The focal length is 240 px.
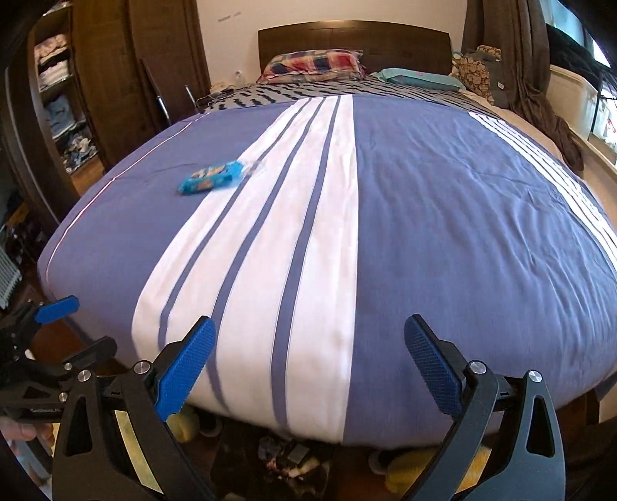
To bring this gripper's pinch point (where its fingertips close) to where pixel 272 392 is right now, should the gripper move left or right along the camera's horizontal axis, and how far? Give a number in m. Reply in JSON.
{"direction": "left", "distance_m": 0.024}

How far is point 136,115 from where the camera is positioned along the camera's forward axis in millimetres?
1049

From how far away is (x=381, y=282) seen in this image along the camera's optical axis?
0.17 m

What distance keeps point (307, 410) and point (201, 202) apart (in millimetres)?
265

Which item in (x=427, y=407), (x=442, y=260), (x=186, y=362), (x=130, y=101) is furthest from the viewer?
(x=130, y=101)

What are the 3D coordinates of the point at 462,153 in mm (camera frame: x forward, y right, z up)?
(335, 281, 183)

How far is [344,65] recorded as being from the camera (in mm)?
1082

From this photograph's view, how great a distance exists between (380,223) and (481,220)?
11.9cm

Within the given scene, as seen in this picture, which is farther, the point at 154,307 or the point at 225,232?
the point at 225,232

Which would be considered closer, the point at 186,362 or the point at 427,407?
the point at 186,362

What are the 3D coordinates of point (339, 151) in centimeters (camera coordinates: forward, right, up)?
(33.8, 4.8, 15.8)

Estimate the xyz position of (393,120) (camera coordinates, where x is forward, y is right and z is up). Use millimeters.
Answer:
(455, 196, 305)

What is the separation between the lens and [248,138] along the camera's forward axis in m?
0.45

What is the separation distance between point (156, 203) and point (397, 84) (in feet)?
4.65

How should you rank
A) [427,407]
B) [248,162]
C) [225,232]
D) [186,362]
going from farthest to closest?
1. [248,162]
2. [225,232]
3. [427,407]
4. [186,362]

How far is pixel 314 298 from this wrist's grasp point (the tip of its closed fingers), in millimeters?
34

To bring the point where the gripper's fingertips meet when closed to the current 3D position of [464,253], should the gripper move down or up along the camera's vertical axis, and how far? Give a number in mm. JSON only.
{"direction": "up", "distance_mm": 37}

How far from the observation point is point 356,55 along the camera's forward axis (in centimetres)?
118.8

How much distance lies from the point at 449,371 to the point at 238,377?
0.430ft

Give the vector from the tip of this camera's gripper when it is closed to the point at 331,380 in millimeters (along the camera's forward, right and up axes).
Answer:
(2, 13, -41)

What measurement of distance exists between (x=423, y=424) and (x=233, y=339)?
5.73 inches

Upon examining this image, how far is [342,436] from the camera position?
12.8 centimetres

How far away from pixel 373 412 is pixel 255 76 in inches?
85.05

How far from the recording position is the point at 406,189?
249 mm

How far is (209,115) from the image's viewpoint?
0.77 meters

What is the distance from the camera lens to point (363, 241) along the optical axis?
0.20 meters

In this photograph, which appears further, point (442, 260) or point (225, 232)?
point (225, 232)
